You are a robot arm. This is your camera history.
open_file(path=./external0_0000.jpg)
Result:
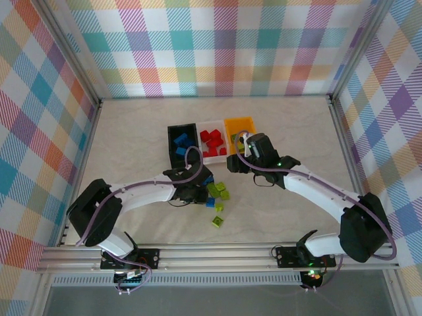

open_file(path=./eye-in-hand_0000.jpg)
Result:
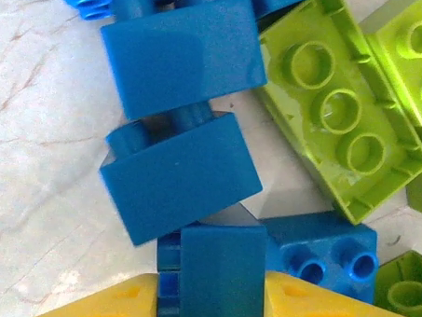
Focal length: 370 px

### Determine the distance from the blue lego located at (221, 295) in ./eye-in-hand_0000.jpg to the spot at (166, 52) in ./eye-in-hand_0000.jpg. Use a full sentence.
The distance separating the blue lego located at (221, 295) in ./eye-in-hand_0000.jpg and the spot at (166, 52) in ./eye-in-hand_0000.jpg is roughly 53mm.

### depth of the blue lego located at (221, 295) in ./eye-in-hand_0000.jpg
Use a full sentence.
The distance from the camera to the blue lego located at (221, 295) in ./eye-in-hand_0000.jpg comes out to 80mm.

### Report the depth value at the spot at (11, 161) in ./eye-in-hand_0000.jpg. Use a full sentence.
From where the picture was taken, the spot at (11, 161) in ./eye-in-hand_0000.jpg is about 100mm away.

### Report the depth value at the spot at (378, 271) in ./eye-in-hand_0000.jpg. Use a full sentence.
The spot at (378, 271) in ./eye-in-hand_0000.jpg is at a depth of 127mm.

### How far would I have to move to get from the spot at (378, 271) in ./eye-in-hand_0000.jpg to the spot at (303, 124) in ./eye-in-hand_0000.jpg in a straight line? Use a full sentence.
The spot at (303, 124) in ./eye-in-hand_0000.jpg lies at a distance from the spot at (378, 271) in ./eye-in-hand_0000.jpg of about 62mm.

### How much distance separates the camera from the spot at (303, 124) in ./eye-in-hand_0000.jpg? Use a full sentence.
The camera sees the spot at (303, 124) in ./eye-in-hand_0000.jpg at a depth of 105mm.

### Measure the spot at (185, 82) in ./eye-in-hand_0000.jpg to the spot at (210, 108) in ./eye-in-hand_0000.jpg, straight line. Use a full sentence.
The actual distance between the spot at (185, 82) in ./eye-in-hand_0000.jpg and the spot at (210, 108) in ./eye-in-hand_0000.jpg is close to 8mm.

